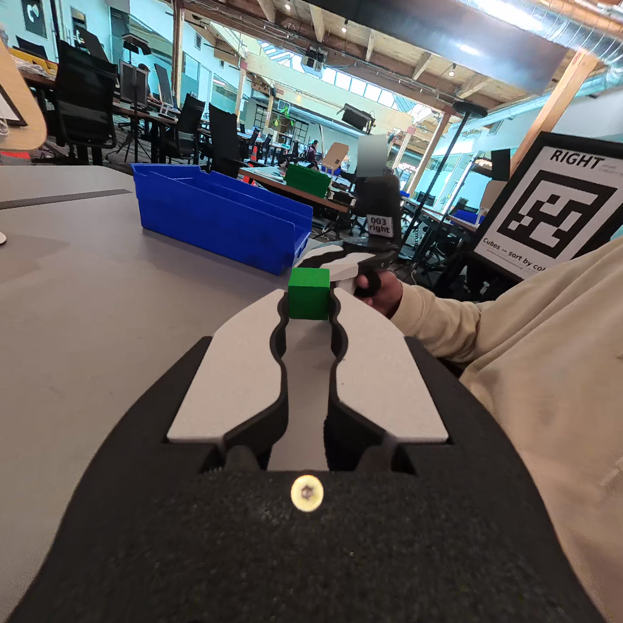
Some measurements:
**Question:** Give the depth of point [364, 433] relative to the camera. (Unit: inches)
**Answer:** Approximately 2.6 inches.

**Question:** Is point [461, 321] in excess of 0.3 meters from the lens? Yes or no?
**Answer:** Yes.

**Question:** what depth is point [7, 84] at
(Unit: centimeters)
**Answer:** Approximately 28.4 centimeters.

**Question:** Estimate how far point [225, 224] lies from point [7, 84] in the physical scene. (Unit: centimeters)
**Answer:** Approximately 26.2 centimeters.

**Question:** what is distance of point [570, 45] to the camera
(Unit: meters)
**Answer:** Approximately 2.633 meters.

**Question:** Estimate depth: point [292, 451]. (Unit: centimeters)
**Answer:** Approximately 21.3 centimeters.

